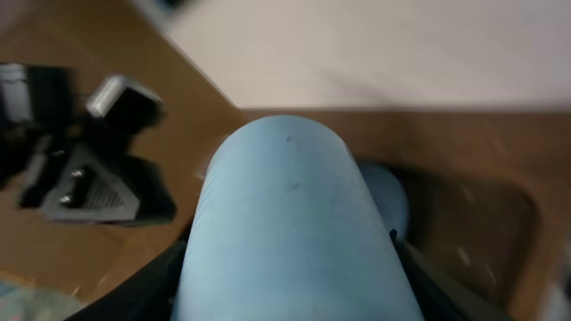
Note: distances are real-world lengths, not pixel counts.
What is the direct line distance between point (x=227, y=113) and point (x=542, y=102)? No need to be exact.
That's roughly 91 cm.

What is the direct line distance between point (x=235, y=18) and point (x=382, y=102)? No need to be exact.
That's roughly 37 cm.

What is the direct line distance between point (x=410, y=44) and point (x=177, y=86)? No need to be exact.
That's roughly 79 cm.

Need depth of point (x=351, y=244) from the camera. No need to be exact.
Approximately 7 cm.

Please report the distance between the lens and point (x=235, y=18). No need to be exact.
Maybe 64 cm.

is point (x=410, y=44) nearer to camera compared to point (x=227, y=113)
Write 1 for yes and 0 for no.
1

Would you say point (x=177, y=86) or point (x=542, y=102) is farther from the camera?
The more distant is point (x=177, y=86).

